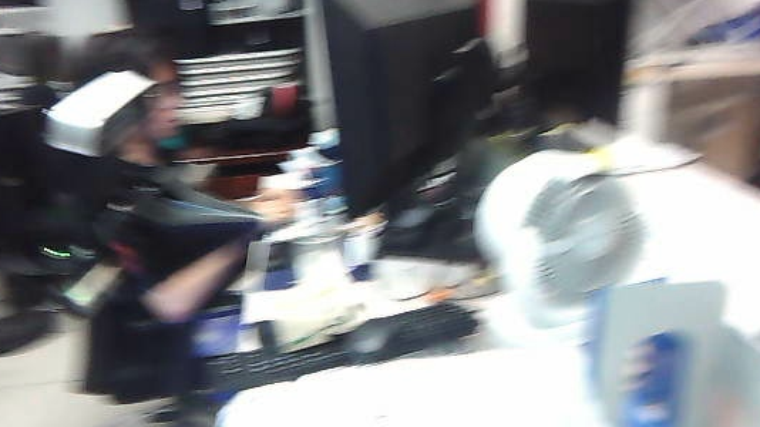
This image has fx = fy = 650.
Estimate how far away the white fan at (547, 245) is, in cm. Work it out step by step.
Real size ≈ 22.3 cm
Edge pixels: (487, 258), (641, 226)
Apparent size = √((641 − 487)² + (258 − 226)²) = 157 px
Distance from the camera = focal length × real size ÷ apparent size = 650 × 22.3 ÷ 157 = 92.3 cm
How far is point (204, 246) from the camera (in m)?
0.415
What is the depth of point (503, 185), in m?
0.988
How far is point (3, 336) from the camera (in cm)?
272.1
